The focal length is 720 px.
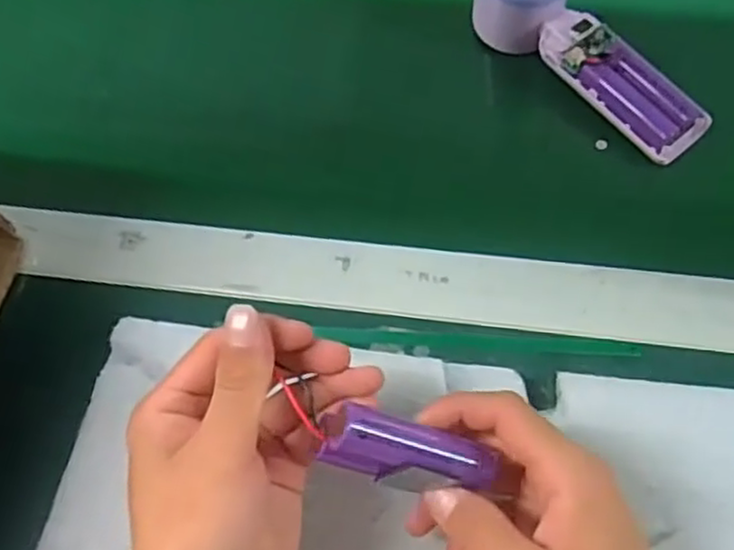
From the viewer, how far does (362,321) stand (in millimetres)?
380

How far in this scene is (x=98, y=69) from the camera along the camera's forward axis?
0.612 meters

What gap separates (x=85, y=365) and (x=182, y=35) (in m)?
0.338

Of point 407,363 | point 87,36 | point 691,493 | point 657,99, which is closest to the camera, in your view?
point 691,493

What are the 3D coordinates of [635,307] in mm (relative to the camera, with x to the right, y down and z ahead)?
(139, 17, 361)

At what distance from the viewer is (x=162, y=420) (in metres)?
0.275

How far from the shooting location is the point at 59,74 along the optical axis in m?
0.609

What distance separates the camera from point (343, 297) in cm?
38.7

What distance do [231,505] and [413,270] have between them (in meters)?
0.172

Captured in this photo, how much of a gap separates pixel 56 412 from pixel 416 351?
0.181m

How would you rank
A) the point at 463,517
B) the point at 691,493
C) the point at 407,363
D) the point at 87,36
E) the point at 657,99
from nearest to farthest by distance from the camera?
the point at 463,517
the point at 691,493
the point at 407,363
the point at 657,99
the point at 87,36

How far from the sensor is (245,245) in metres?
0.409

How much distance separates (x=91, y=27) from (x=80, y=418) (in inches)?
14.57

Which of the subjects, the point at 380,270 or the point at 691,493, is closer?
the point at 691,493

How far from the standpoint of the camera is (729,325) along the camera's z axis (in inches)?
13.80

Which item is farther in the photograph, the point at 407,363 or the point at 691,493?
the point at 407,363

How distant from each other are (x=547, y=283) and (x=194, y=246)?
196mm

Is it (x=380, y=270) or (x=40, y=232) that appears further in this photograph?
(x=40, y=232)

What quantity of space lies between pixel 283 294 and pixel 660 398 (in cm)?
19.9

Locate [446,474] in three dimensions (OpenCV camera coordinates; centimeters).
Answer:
(3.0, 7.5, 26.6)

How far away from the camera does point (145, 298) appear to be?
0.392 m

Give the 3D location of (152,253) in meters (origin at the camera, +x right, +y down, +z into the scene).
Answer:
(-0.119, -0.012, 0.411)

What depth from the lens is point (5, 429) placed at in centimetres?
37.2
